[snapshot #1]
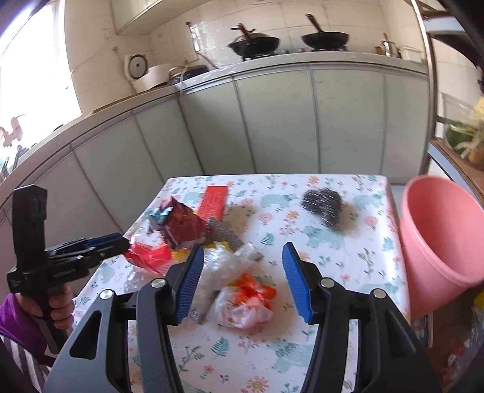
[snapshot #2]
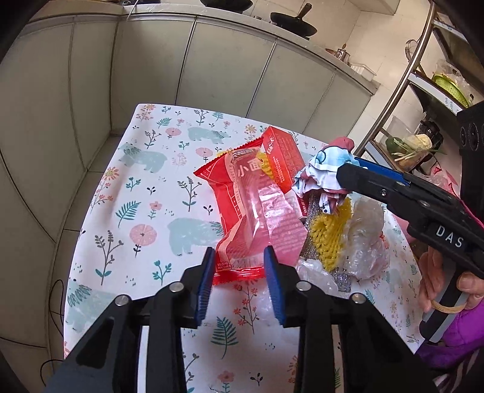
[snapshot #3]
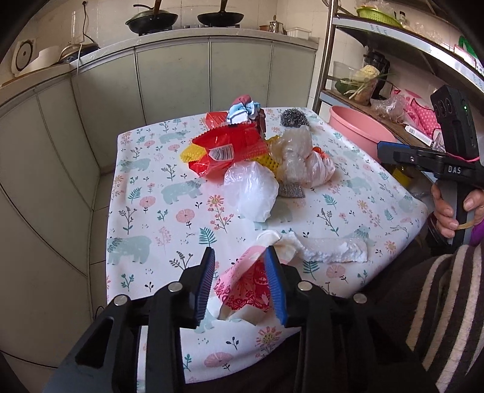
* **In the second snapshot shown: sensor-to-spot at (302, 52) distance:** 680 millimeters
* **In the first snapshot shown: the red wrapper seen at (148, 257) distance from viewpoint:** 218 millimeters
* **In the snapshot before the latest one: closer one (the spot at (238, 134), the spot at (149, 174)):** The spot at (149, 174)
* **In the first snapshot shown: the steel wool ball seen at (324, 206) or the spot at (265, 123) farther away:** The spot at (265, 123)
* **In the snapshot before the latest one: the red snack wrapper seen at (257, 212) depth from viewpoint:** 149 millimeters
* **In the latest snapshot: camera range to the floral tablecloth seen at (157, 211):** 221 millimeters
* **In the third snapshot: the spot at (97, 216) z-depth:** 759 millimeters
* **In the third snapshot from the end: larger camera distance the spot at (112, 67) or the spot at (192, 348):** The spot at (112, 67)
